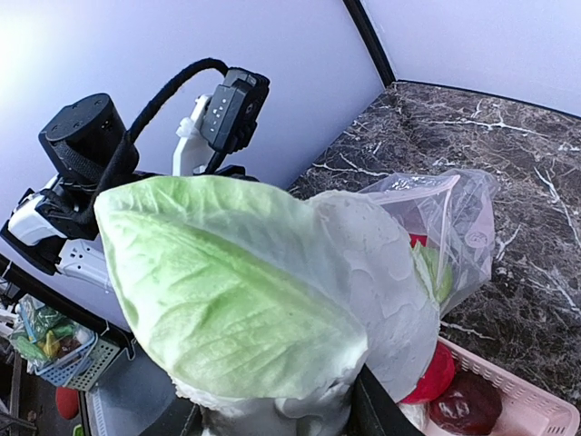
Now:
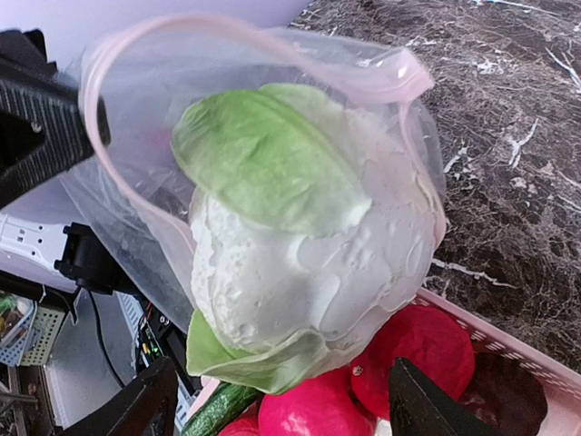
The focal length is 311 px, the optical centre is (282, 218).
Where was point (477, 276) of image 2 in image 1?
[468, 332]
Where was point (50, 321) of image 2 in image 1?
[105, 353]
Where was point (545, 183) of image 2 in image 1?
[519, 270]
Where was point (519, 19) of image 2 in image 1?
[518, 142]
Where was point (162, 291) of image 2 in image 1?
hidden
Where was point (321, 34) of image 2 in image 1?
[370, 147]
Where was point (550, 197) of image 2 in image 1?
[522, 280]
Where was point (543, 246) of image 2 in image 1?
[514, 312]
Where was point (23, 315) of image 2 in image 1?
[81, 344]
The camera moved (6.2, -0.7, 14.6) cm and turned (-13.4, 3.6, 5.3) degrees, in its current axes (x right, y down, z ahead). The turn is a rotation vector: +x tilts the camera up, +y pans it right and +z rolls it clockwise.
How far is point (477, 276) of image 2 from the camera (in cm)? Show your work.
Match in image 1: (468, 332)
Lens distortion: too large to triangulate
Depth by eye ≈ 22.8 cm
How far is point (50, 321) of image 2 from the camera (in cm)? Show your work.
Match in image 1: (105, 353)
Lens distortion: too large to triangulate
Depth by eye ≈ 54.8 cm
